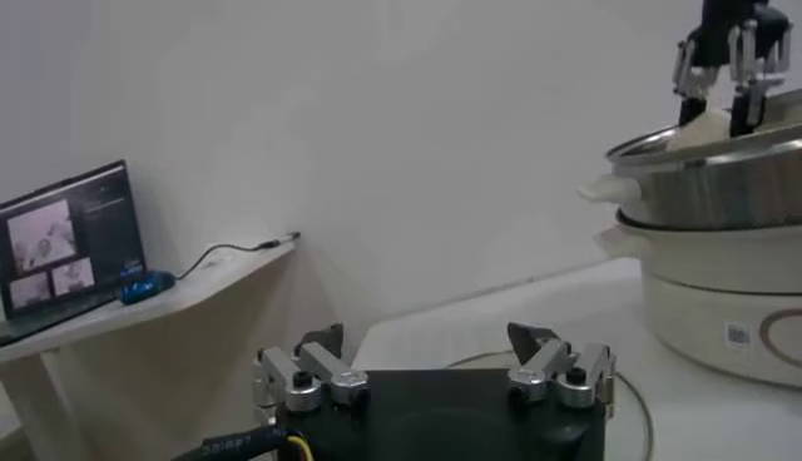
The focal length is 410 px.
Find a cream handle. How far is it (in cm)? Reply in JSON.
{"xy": [614, 189], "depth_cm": 40.6}
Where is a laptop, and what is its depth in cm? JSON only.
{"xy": [70, 242], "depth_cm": 82.3}
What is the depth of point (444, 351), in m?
0.61
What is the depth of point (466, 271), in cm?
79.5
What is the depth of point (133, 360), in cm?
90.8
